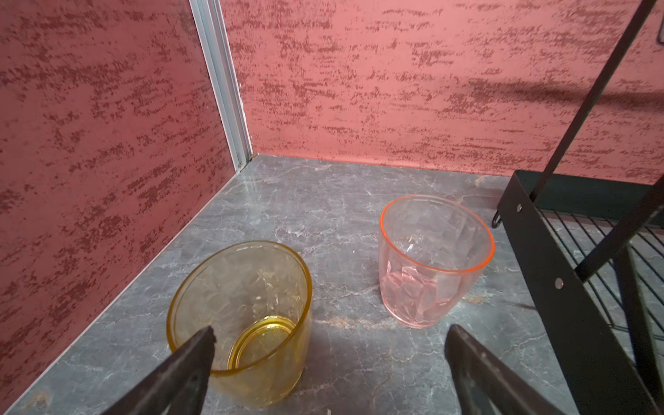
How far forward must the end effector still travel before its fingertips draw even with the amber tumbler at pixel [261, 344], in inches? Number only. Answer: 2.8
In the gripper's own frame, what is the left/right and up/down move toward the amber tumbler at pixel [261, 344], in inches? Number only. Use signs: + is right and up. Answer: -2.3, -4.1
